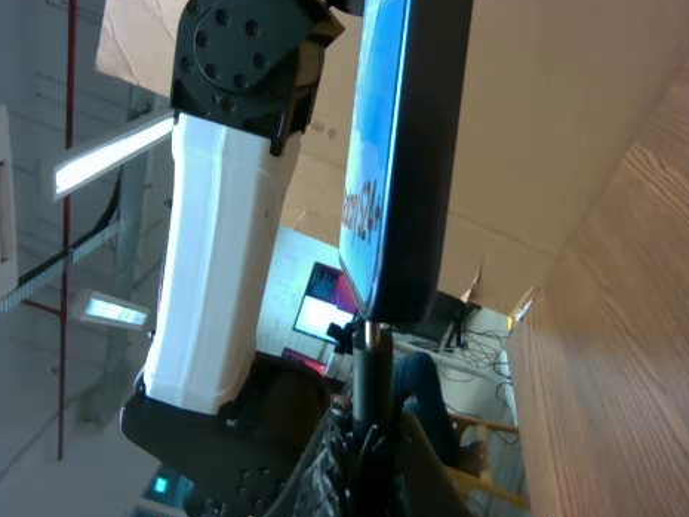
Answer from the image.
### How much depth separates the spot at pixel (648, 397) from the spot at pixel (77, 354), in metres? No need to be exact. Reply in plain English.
Along the depth axis, the spot at pixel (77, 354) lies beyond the spot at pixel (648, 397) by 3.8 metres.

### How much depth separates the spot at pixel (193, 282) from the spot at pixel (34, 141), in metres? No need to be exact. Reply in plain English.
Along the depth axis, the spot at pixel (34, 141) lies beyond the spot at pixel (193, 282) by 3.0 metres.

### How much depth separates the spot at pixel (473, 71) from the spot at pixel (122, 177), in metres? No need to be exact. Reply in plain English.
Along the depth axis, the spot at pixel (122, 177) lies beyond the spot at pixel (473, 71) by 3.0 metres.

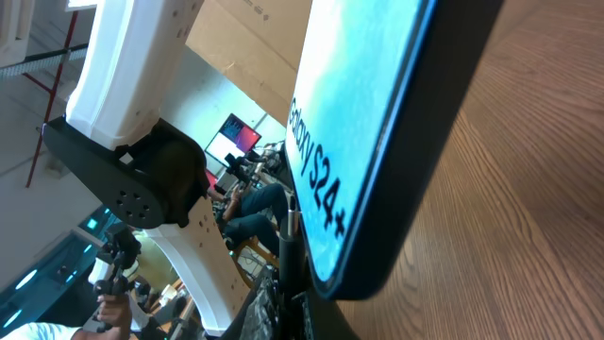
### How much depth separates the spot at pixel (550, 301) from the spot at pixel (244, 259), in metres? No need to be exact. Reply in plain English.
Along the depth axis, the spot at pixel (244, 259) lies beyond the spot at pixel (550, 301) by 1.9 metres.

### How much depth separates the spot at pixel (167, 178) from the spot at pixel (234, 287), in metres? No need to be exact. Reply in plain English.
Along the depth axis, the spot at pixel (234, 287) lies beyond the spot at pixel (167, 178) by 0.1 metres.

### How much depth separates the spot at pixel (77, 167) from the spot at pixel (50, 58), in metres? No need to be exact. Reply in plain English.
Along the depth axis, the spot at pixel (50, 58) lies beyond the spot at pixel (77, 167) by 2.4 metres.

